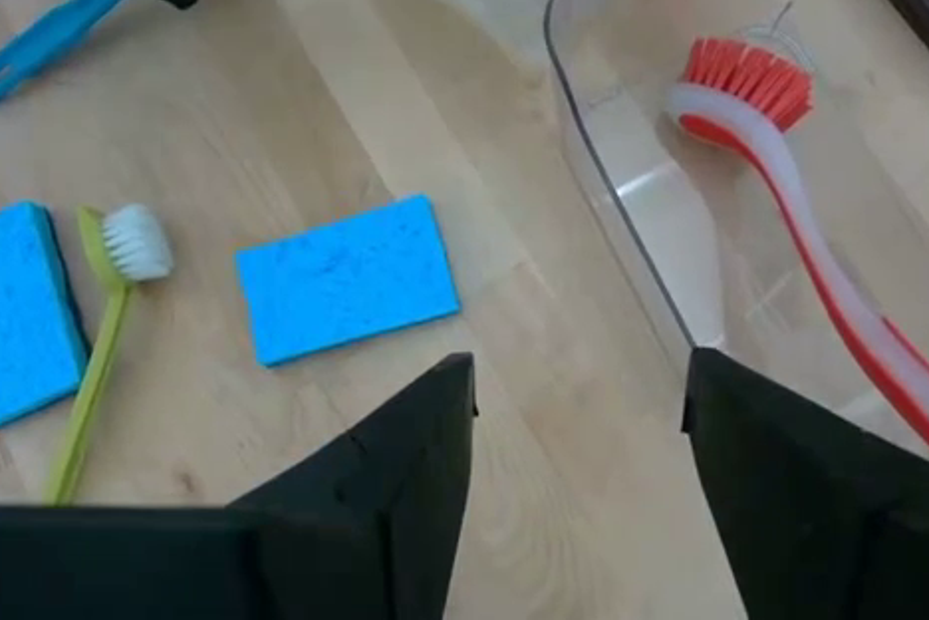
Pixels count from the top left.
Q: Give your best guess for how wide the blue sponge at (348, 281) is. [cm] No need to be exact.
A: 6cm
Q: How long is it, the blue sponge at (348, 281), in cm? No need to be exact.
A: It's 10cm long.
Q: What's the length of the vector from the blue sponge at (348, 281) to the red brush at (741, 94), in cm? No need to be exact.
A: Around 21cm.
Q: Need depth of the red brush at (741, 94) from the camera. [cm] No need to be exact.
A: About 31cm.
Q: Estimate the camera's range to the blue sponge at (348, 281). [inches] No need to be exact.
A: Maybe 13in.
